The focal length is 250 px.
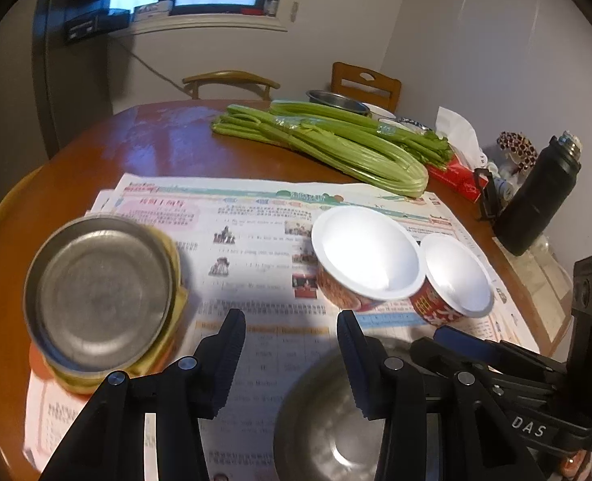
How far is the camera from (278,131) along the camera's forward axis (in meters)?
0.403

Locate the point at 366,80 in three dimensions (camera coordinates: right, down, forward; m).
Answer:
(0.372, -0.847, 1.077)

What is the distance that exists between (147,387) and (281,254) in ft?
0.639

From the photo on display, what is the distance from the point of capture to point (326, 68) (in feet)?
3.801

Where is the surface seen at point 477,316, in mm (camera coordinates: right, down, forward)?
(171, 69, 180)

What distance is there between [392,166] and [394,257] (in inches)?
7.78

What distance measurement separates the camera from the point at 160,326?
0.143 m

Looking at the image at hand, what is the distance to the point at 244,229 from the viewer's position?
268 millimetres

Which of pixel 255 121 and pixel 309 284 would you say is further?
pixel 255 121

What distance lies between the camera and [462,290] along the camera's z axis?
24.2cm

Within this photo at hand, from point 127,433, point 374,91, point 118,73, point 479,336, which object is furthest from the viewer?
point 374,91

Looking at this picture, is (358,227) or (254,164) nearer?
(358,227)

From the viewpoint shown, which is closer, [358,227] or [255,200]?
[358,227]

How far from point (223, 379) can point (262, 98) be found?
4.604 feet

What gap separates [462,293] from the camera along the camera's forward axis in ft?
0.791

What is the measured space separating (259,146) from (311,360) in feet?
1.181

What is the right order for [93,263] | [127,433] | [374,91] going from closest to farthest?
[127,433] < [93,263] < [374,91]

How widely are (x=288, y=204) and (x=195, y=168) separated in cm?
15.4

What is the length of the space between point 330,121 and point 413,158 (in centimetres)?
16.0

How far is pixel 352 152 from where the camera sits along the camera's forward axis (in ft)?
1.222

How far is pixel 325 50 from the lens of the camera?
1071mm

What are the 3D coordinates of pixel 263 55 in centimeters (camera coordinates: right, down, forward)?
(-16.3, -96.7, 102.6)

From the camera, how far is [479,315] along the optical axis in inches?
7.13
